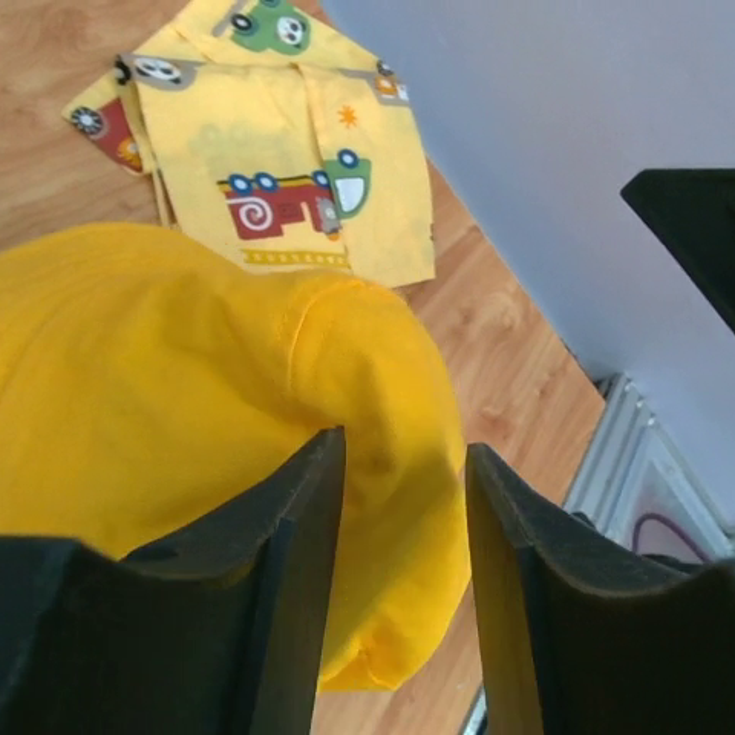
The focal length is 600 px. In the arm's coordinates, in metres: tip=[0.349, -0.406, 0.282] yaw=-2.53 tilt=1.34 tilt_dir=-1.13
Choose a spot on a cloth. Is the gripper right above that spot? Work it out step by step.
Cloth: pixel (276, 130)
Spot straight below the gripper: (395, 450)
Gap right in the image ≈ 0.038 m (measured parallel to the ground, though from here the point appears left of the landing spot)
Gap up in the image ≈ 0.321 m
Image right, in the arm's axes = (cos(yaw), sin(yaw)) = (cos(-2.53), sin(-2.53)) = (-0.819, -0.574)
Image up, in the arm's axes = (-sin(yaw), cos(yaw)) = (0.574, -0.819)
Move = gap right · image right + gap up · image up = 0.038 · (-0.819, -0.574) + 0.321 · (0.574, -0.819) = (0.153, -0.285) m
Target = tip + move = (0.349, -0.406) + (0.153, -0.285) = (0.502, -0.691) m
Length of the move = √(0.153² + (-0.285)²) = 0.323 m
Lined up (within 0.02 m)? 0.323 ≥ 0.02, so no
